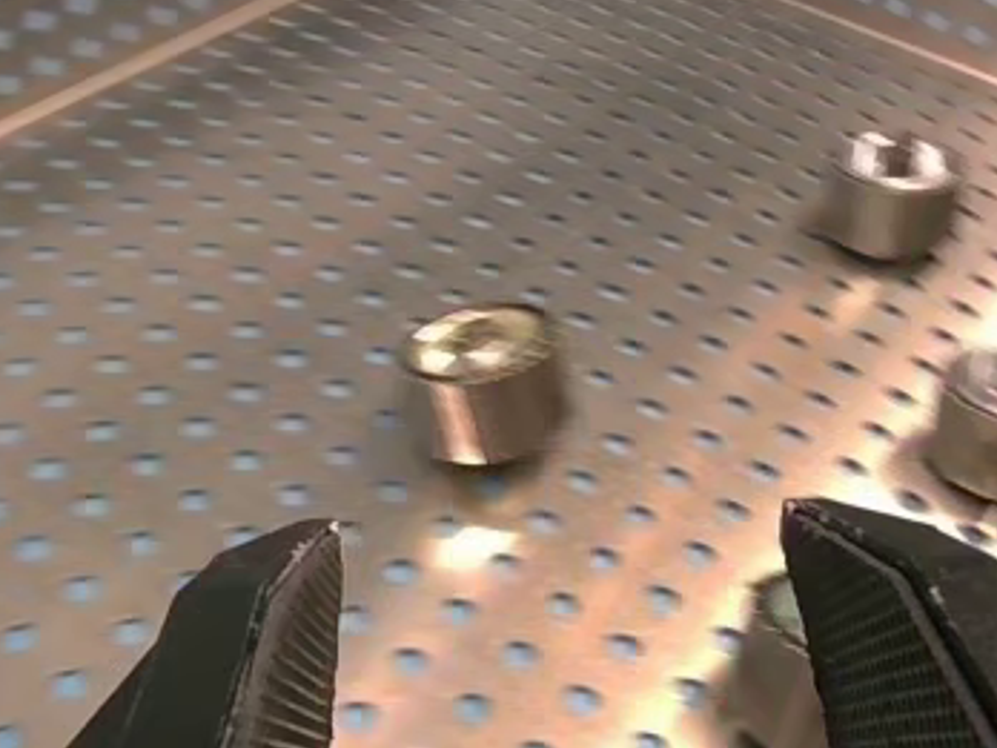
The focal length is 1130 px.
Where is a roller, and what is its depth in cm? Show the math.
Location: (482, 388)
Edge pixels: (475, 307), (495, 467)
Size in the image = sqrt((495 - 475)^2 + (467 - 307)^2) = 161 px
Physical size ≈ 3.7 cm
Depth = focal length * physical size / size in the image = 1130 * 3.7 / 161 = 26.0 cm
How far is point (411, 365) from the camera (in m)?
0.247
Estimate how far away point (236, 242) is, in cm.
30.0
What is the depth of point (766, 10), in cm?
41.2
